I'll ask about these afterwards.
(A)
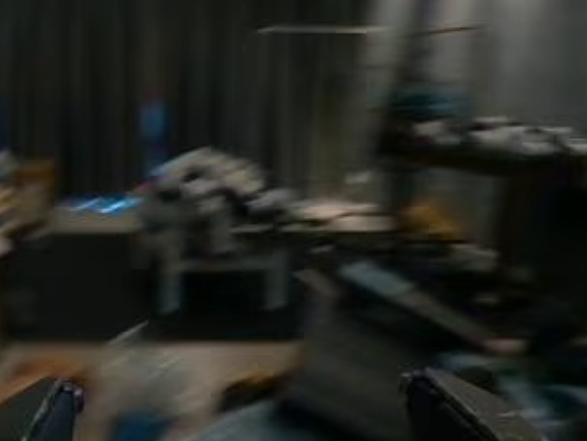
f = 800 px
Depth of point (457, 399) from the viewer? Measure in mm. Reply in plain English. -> Depth: 96 mm.
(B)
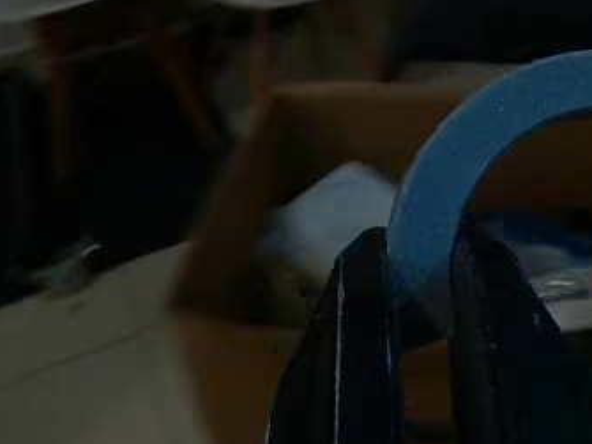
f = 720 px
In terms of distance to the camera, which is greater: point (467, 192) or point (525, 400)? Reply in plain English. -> That would be point (467, 192).
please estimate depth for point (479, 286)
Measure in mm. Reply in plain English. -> 85 mm or so.
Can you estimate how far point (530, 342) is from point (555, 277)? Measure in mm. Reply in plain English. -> Somewhere around 500 mm.
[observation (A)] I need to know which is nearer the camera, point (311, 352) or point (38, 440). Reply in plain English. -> Point (38, 440), it seems.
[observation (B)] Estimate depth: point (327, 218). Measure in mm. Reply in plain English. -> 636 mm, roughly.
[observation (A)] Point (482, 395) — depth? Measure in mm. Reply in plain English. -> It's 97 mm away.
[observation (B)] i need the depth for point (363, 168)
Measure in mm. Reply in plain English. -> Maybe 686 mm.
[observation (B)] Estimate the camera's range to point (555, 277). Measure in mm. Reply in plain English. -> 546 mm from the camera.
